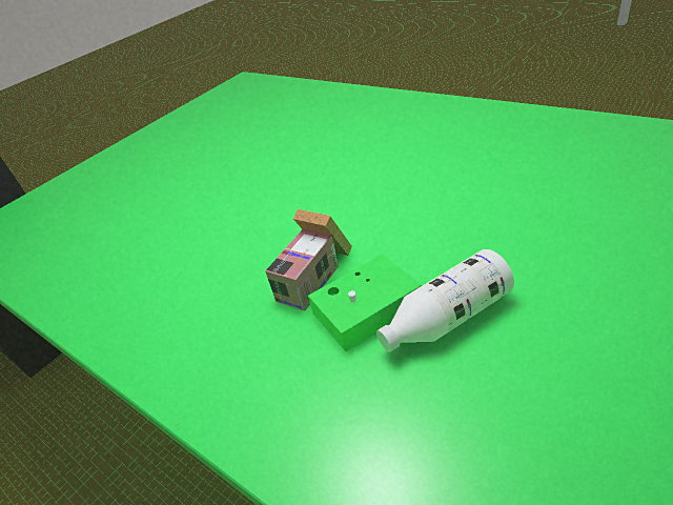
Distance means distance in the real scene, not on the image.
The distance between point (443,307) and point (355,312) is 0.113 meters.
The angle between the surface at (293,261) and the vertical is 90°.
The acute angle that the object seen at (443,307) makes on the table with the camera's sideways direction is 32°.
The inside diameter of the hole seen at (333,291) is 0.016 meters.
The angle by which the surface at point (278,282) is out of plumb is 0°.
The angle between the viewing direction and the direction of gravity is 50°.
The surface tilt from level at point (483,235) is 0°.
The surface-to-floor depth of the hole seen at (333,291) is 0.012 meters.
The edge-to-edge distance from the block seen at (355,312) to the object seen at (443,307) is 0.008 meters.
